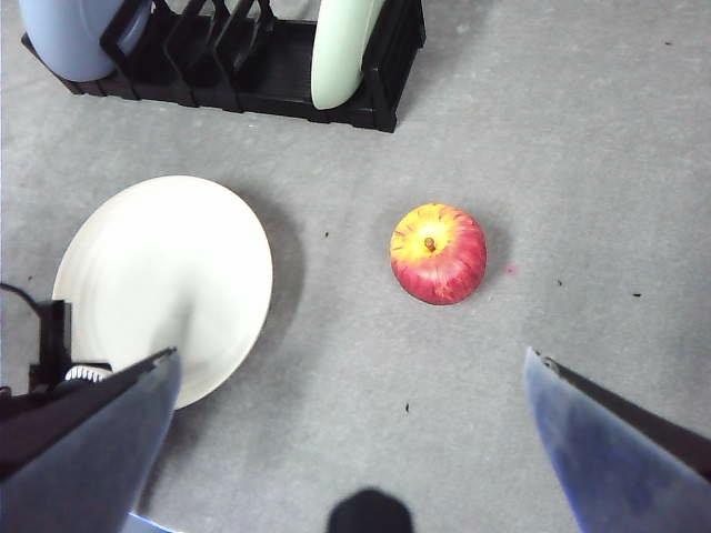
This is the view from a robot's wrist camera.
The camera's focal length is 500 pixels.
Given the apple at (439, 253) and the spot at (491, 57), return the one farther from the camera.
spot at (491, 57)
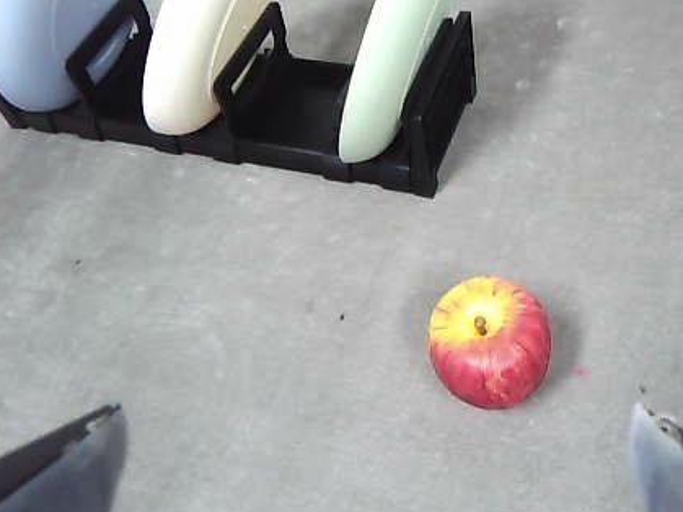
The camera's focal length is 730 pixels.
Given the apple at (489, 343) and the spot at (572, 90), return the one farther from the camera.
spot at (572, 90)
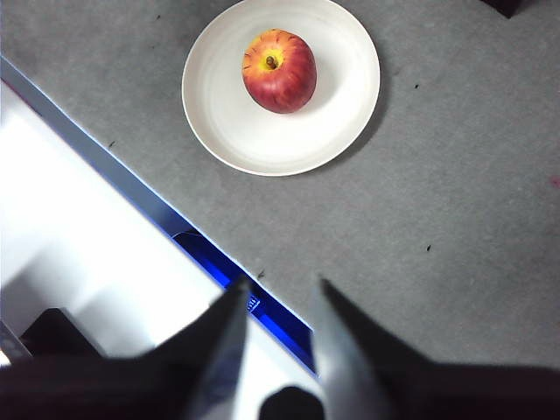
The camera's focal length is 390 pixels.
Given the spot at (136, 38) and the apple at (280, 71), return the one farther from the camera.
spot at (136, 38)
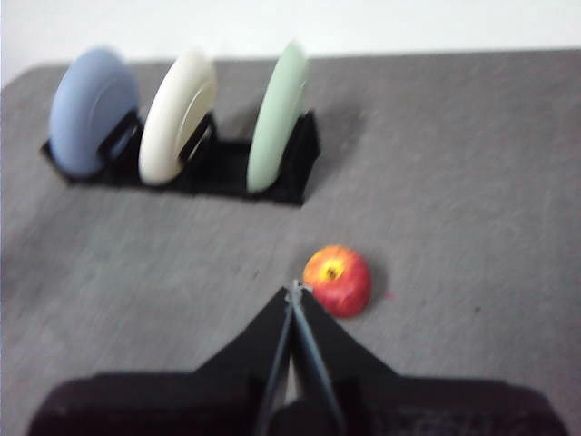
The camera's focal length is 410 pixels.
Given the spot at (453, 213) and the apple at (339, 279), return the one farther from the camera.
spot at (453, 213)
